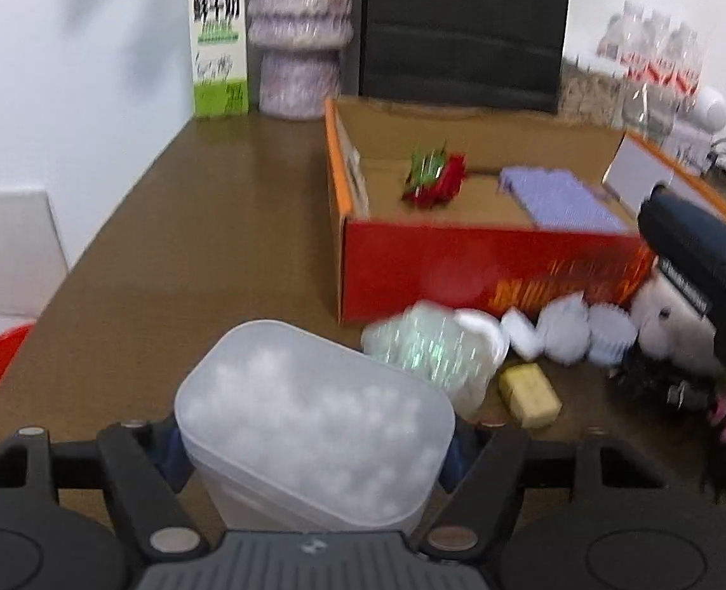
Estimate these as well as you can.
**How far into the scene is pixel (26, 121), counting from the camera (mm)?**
Pixel (26, 121) sits about 647mm away.

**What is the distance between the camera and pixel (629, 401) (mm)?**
It's about 242mm away.

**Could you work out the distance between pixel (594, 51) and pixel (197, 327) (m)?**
Just about 0.714m.

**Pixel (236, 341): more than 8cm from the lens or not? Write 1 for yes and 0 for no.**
1

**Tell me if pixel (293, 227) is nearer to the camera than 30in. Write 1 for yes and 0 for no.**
1

